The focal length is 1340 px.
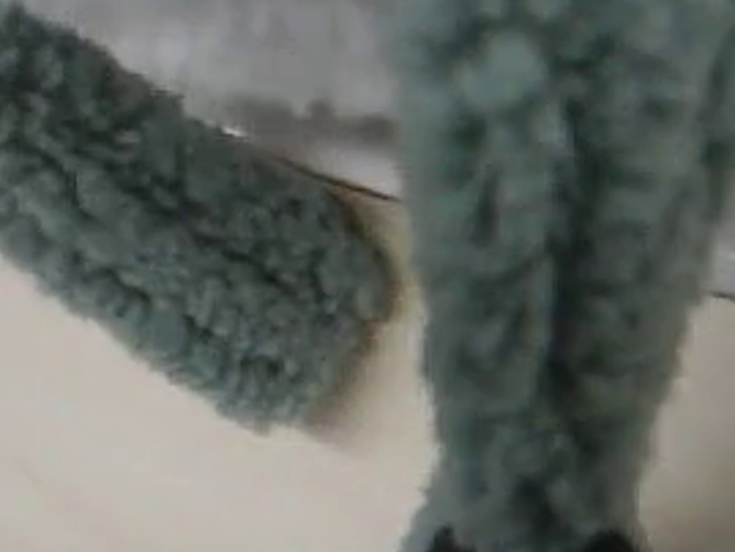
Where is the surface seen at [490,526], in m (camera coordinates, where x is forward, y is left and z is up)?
(0.096, -0.009, -0.018)

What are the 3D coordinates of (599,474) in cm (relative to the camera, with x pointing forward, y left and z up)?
(9.7, -1.7, -1.4)

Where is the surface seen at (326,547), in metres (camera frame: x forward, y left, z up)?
(0.200, 0.006, -0.040)

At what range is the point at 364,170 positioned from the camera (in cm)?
18.8

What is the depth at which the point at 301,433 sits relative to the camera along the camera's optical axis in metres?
0.20

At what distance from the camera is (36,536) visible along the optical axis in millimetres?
235

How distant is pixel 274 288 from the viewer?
0.17 meters

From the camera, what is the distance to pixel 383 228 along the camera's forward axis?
0.618 ft

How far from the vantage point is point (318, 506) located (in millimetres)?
202

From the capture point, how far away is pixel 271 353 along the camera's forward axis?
0.18m

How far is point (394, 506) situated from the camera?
0.636ft

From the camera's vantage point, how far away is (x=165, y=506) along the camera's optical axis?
0.22 meters

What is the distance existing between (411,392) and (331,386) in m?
0.01
